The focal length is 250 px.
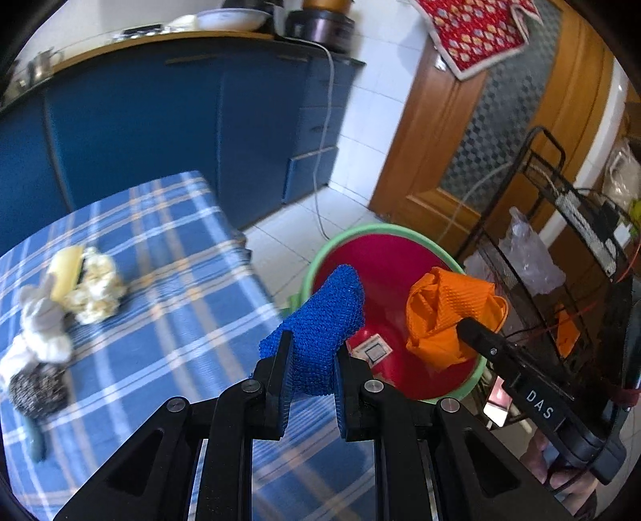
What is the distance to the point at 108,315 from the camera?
15.2cm

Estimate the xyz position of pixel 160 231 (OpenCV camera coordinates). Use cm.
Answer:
(-17.4, -4.8, 23.6)

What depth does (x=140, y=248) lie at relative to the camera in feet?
0.709

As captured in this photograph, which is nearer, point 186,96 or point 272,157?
point 186,96

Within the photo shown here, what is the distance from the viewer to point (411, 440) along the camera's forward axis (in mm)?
50

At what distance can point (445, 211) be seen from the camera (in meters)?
1.060

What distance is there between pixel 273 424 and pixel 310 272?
0.219 meters

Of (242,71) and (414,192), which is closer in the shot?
(242,71)

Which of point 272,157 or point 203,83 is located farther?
point 272,157

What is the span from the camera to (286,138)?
2.870 feet

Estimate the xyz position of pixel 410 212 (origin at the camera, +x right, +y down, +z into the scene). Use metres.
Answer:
(0.487, -0.313, 1.170)

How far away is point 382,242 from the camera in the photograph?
0.341 meters

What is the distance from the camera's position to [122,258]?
0.665 feet

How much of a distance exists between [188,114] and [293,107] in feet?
1.467

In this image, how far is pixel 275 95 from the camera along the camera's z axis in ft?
2.204

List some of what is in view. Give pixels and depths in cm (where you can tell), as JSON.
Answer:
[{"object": "steel scourer", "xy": [38, 386]}, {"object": "green-rimmed red bin", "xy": [384, 232], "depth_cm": 33.0}, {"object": "blue plaid tablecloth", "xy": [160, 320], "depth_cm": 17.5}, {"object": "blue cloth", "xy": [321, 320], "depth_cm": 11.1}]

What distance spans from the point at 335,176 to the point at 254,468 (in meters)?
1.437

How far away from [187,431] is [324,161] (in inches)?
52.27
